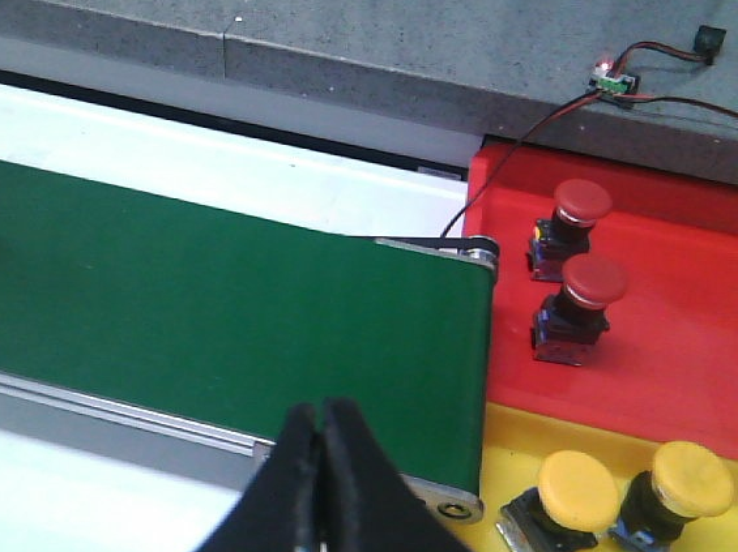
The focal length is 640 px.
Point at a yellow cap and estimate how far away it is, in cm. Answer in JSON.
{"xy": [576, 487], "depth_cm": 29.8}
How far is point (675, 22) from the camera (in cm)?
57.7
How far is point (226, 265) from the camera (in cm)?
38.2
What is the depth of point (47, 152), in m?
0.54
